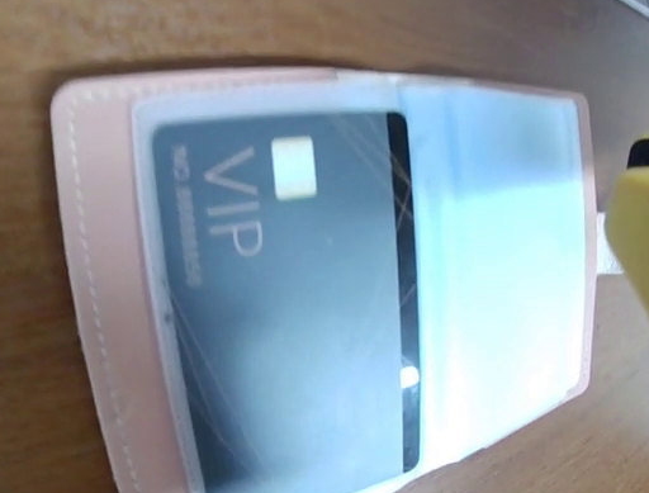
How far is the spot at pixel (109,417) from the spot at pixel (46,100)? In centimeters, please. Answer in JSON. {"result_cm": 6.2}
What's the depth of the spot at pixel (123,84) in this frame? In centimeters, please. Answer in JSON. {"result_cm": 9.1}
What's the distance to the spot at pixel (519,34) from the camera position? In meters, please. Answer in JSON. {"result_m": 0.142}
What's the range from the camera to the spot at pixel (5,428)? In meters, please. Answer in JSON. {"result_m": 0.085}
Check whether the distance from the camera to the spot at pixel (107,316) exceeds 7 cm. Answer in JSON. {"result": true}
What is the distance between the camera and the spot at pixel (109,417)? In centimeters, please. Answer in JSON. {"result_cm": 9.5}
